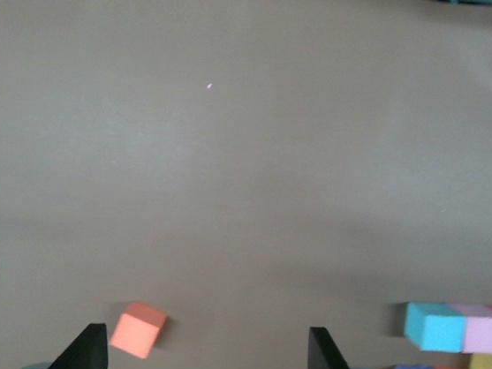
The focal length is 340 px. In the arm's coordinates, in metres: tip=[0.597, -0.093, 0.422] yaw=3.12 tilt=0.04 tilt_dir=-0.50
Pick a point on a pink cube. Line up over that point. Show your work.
Pink cube: pixel (140, 326)
Where the gripper would land: (234, 234)
Error right in the image ≈ -0.155 m
Error up in the image ≈ -0.140 m
Image right, in the arm's axes = (cos(yaw), sin(yaw)) = (cos(3.12), sin(3.12)) = (-1.000, 0.022)
Image up, in the arm's axes = (-sin(yaw), cos(yaw)) = (-0.022, -1.000)
Move = error right · image right + error up · image up = -0.155 · (-1.000, 0.022) + (-0.140) · (-0.022, -1.000) = (0.158, 0.137) m
Goal = tip + move = (0.597, -0.093) + (0.158, 0.137) = (0.755, 0.044) m
Length of the move = √(0.158² + 0.137²) = 0.209 m
Lined up before moving (within 0.02 m)? 0.209 ≥ 0.02, so no
